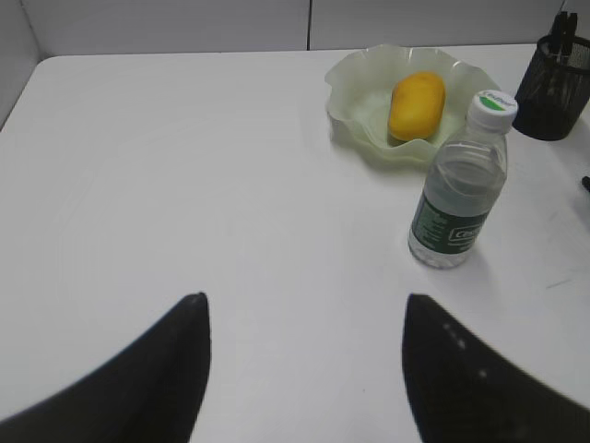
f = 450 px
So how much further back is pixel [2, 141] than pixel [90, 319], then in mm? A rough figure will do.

154

